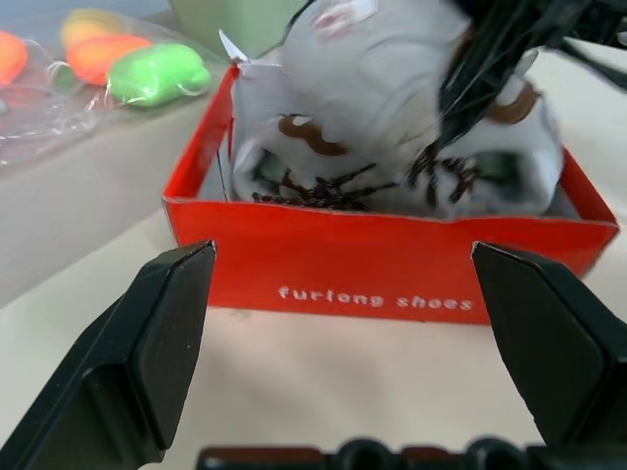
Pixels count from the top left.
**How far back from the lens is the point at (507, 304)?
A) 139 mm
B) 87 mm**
B

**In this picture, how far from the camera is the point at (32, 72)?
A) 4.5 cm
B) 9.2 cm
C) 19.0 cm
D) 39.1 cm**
D

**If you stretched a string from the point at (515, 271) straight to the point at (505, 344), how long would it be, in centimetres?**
1.7 cm

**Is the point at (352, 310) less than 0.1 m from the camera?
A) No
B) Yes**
A

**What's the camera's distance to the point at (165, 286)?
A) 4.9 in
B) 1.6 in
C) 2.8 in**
C

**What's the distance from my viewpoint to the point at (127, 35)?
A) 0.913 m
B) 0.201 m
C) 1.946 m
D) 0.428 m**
D

